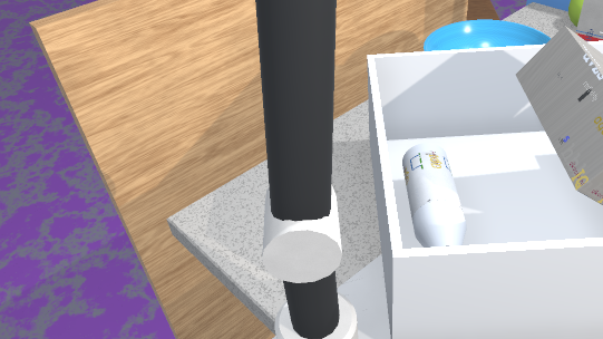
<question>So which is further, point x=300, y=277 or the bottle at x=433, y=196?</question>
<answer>Of point x=300, y=277 and the bottle at x=433, y=196, the more remote from the camera is the bottle at x=433, y=196.</answer>
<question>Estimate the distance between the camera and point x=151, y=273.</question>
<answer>The distance between the camera and point x=151, y=273 comes out to 83 cm.</answer>
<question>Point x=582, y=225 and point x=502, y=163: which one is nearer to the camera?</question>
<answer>For point x=582, y=225 versus point x=502, y=163, closer to the camera is point x=582, y=225.</answer>
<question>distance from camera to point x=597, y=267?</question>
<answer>The camera depth at point x=597, y=267 is 36 cm.</answer>
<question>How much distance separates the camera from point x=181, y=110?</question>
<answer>The range from the camera to point x=181, y=110 is 73 cm.</answer>
